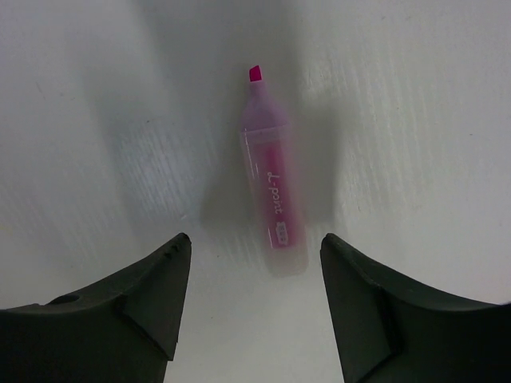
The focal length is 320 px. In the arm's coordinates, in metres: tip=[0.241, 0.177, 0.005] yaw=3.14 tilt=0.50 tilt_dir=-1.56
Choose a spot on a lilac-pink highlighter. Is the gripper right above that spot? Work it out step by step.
Lilac-pink highlighter: pixel (267, 145)
Where the gripper would land: (255, 228)
Offset right in the picture ≈ 0.005 m
Offset up in the picture ≈ 0.046 m
Picture right, in the arm's axes = (cos(yaw), sin(yaw)) = (cos(3.14), sin(3.14)) = (-1.000, 0.002)
Picture up, in the arm's axes = (-sin(yaw), cos(yaw)) = (-0.002, -1.000)
Move = offset right × picture right + offset up × picture up = 0.005 × (-1.000, 0.002) + 0.046 × (-0.002, -1.000) = (-0.005, -0.046) m
New position = tip + move = (0.241, 0.177) + (-0.005, -0.046) = (0.236, 0.131) m
Distance to move = √((-0.005)² + (-0.046)²) = 0.046 m
Lined up (within 0.02 m)? 0.046 ≥ 0.02, so no
